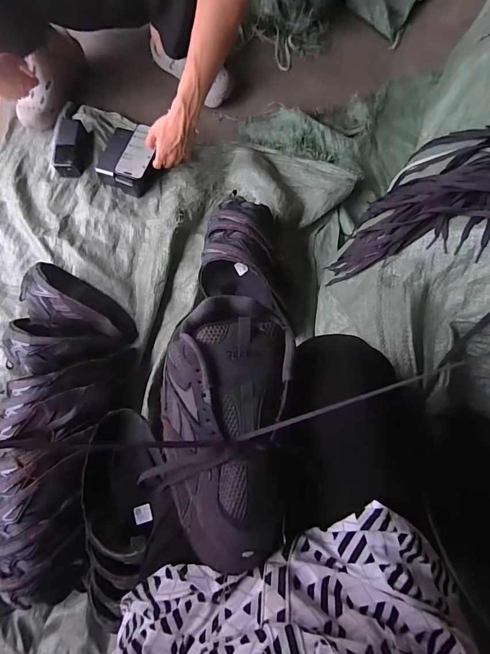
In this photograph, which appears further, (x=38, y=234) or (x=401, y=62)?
(x=401, y=62)

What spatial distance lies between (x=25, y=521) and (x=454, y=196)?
0.811 meters

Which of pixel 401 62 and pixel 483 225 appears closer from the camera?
pixel 483 225

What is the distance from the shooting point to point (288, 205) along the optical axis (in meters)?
0.829

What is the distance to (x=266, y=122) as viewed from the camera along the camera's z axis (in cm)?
94.2

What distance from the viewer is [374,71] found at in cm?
100.2

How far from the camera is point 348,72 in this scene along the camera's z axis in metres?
1.014

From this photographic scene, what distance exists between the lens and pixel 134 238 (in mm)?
878

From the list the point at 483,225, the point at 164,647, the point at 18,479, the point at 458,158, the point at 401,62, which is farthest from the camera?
the point at 401,62

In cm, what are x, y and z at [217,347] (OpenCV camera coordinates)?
(-2.4, 1.8, 34.1)

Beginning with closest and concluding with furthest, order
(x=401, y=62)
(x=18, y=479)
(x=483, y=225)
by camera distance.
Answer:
(x=483, y=225) → (x=18, y=479) → (x=401, y=62)

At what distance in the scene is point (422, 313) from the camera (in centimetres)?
52.2

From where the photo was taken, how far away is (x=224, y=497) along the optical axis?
0.327 meters

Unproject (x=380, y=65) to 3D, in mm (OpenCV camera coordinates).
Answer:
(357, -688, 1001)

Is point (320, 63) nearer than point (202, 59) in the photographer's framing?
No

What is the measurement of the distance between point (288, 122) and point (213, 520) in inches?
35.06

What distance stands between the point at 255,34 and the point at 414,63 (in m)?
0.429

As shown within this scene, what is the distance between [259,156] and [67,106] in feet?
1.708

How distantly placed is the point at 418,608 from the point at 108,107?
1.245m

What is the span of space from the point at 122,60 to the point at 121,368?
0.846 meters

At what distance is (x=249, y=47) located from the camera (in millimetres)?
1042

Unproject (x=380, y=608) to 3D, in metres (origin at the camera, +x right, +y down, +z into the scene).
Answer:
(0.118, 0.245, 0.331)

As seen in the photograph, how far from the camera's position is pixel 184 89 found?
2.322ft
